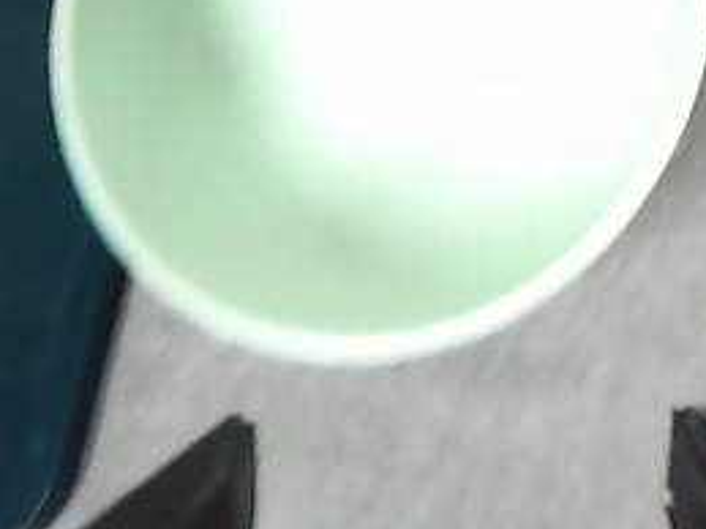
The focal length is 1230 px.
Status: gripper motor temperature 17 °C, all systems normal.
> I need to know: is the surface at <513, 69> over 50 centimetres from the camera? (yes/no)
no
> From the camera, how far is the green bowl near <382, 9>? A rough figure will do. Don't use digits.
thirty centimetres
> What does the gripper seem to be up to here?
It seems to be positioned close to a bowl, perhaps to pick it up or set it down, though a single photo can't confirm which.
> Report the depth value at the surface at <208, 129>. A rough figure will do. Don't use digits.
thirty centimetres
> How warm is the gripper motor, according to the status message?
The gripper motor is at 17 °C.
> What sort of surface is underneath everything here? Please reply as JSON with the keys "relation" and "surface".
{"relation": "under", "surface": "mottled grey surface"}
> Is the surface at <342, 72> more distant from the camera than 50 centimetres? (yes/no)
no
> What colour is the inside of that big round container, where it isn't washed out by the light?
It is a pale, minty green.
